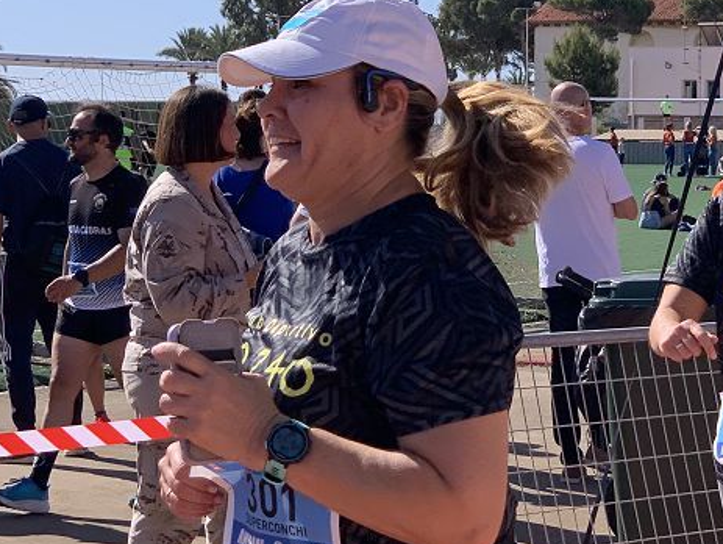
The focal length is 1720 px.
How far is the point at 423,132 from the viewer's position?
2624 mm

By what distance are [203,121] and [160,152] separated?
0.20m

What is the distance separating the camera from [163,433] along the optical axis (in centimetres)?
467

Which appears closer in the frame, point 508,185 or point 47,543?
point 508,185

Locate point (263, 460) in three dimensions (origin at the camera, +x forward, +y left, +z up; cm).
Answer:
(222, 13, -24)

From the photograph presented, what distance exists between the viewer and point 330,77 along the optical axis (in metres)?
2.48

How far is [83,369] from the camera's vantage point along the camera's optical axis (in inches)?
331

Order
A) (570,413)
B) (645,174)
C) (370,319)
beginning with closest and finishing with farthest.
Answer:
(370,319) < (570,413) < (645,174)

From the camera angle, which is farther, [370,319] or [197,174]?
[197,174]

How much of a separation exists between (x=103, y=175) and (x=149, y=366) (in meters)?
3.01

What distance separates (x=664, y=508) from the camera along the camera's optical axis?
5.84 meters

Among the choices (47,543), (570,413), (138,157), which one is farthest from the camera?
(138,157)

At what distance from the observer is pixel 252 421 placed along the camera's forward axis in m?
2.22

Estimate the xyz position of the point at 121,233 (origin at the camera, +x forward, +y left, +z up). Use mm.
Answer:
(8293, 1148, 185)

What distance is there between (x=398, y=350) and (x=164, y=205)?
12.1ft

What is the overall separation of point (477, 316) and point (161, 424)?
7.86 ft

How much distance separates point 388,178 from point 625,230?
2839cm

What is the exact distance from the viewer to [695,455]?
5880 mm

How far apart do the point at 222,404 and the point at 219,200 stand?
392 centimetres

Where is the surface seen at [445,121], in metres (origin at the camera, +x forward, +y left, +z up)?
(2.70, -0.13, 0.24)

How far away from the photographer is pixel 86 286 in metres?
8.28

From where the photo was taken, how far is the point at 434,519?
222cm

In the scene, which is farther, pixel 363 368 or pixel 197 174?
pixel 197 174
